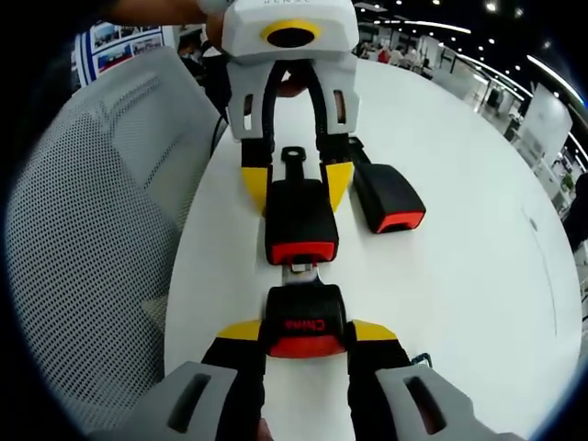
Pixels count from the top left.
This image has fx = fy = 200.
Operator: Compute the depth of pixel [169, 298] in camera coordinates. [metres]
Robot: 0.135 meters
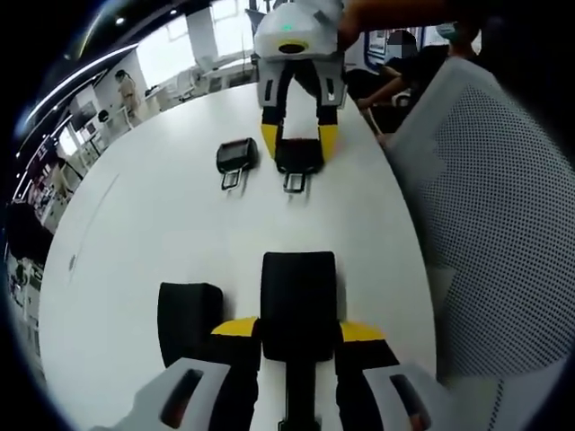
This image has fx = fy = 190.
Operator: Compute the depth of pixel [308, 206] in camera coordinates. [metres]
Robot: 0.191 meters
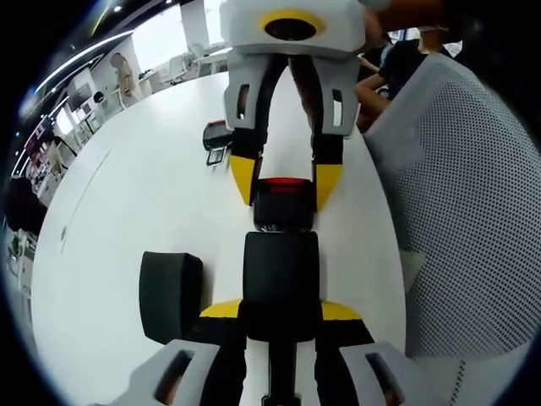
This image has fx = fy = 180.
Operator: Compute the depth of pixel [232, 168] in camera coordinates. [metres]
Robot: 0.151 meters
